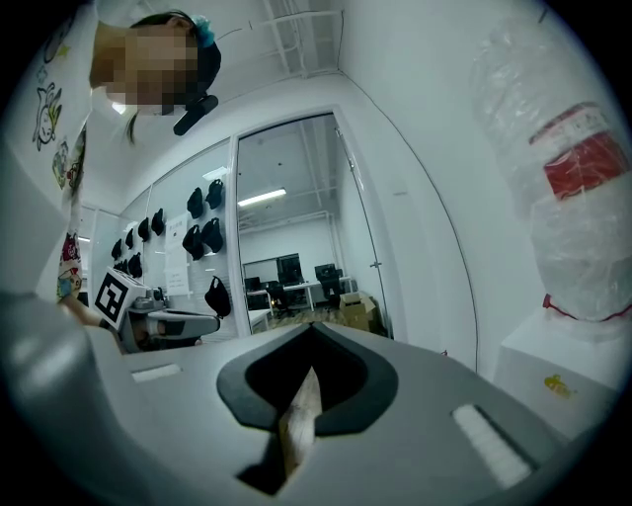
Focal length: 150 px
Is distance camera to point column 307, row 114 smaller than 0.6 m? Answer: No.
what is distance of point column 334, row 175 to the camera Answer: 3.49 m.
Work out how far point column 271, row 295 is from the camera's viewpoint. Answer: 3.71 m.
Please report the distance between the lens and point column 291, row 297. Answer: 4.12 m.
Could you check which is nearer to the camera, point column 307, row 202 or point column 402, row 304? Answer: Point column 402, row 304.
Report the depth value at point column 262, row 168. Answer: 3.10 m.
